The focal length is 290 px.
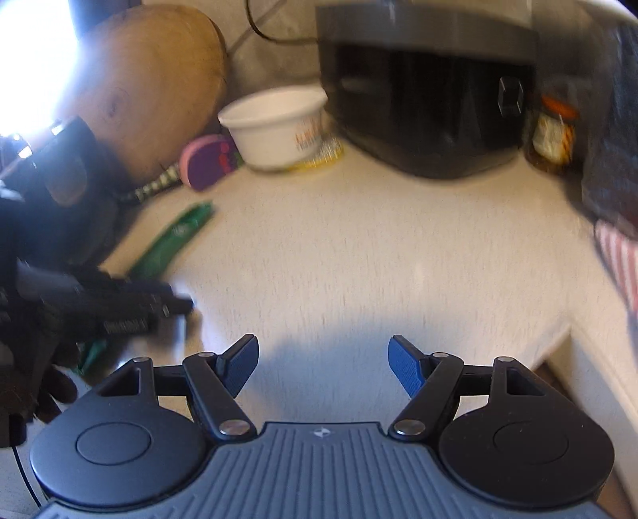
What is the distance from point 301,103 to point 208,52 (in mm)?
182

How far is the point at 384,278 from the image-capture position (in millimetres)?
202

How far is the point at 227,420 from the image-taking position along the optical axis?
5.9 cm

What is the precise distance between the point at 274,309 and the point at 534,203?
278 millimetres

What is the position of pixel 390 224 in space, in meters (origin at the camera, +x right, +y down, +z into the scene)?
(0.058, -0.040, 0.239)

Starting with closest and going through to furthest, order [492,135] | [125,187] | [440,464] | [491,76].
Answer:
[440,464] < [491,76] < [492,135] < [125,187]

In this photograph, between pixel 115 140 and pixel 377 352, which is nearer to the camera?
pixel 377 352

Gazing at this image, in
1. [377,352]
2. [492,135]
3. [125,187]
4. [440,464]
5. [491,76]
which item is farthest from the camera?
[125,187]

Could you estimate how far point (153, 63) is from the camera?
1.012 ft

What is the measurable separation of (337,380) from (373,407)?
1.01 inches

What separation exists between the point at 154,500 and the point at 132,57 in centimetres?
51.5

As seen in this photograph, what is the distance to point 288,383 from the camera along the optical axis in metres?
0.159

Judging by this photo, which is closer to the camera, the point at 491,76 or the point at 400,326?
the point at 400,326

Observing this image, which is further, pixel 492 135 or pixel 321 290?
pixel 492 135

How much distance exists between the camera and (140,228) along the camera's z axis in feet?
0.912

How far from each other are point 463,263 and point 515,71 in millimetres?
254

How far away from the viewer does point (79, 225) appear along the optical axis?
262 mm

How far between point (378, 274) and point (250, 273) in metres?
0.094

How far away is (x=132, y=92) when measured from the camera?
0.320m

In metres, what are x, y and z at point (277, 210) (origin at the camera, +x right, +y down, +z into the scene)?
(-0.040, -0.057, 0.266)

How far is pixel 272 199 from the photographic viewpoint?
27.9cm

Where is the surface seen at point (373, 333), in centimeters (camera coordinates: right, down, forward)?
(3.2, 3.6, 17.5)

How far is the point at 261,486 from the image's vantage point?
4.1 centimetres
